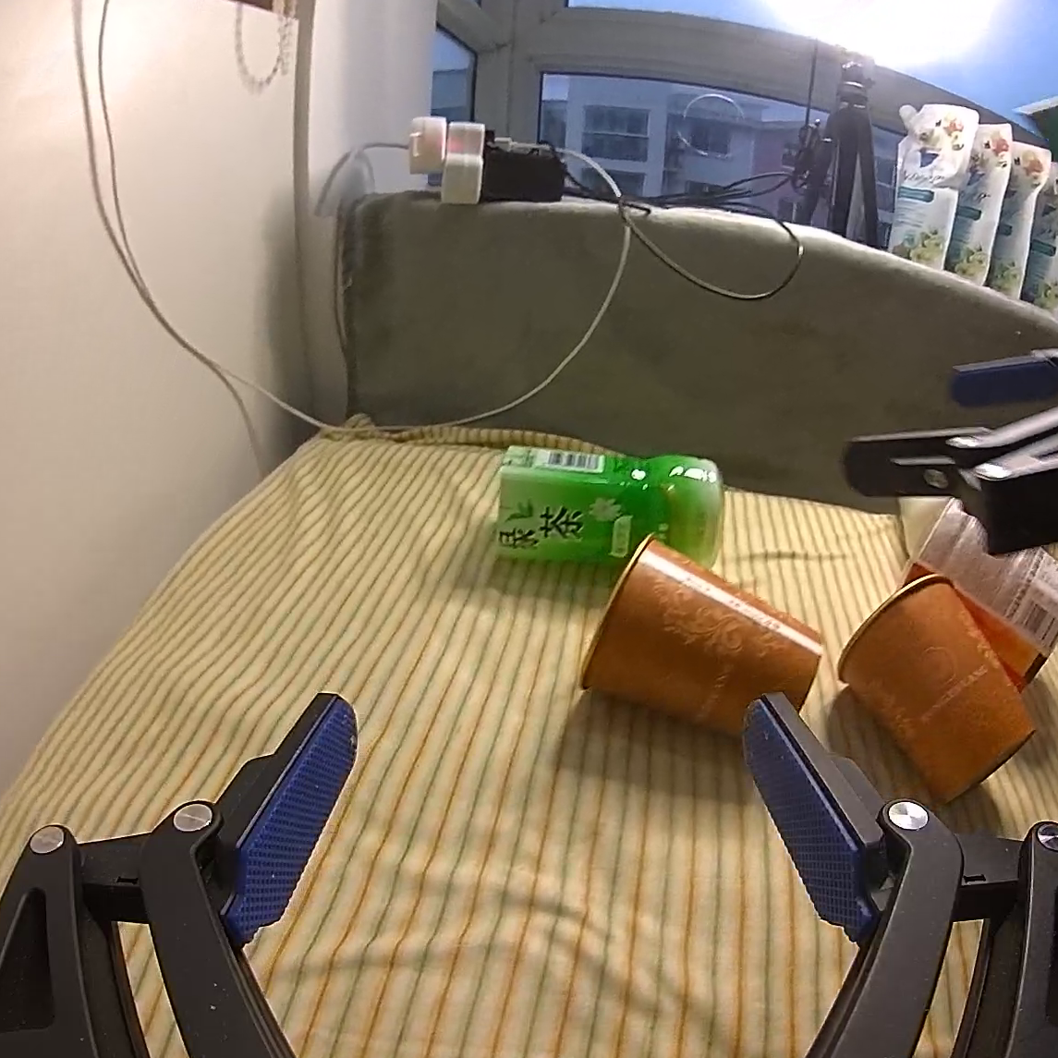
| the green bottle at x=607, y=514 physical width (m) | 0.060 |
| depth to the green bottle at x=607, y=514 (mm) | 287 |
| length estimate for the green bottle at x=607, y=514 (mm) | 114 |
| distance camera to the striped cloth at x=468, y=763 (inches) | 8.2 |
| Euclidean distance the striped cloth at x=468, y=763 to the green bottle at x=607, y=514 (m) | 0.141 |
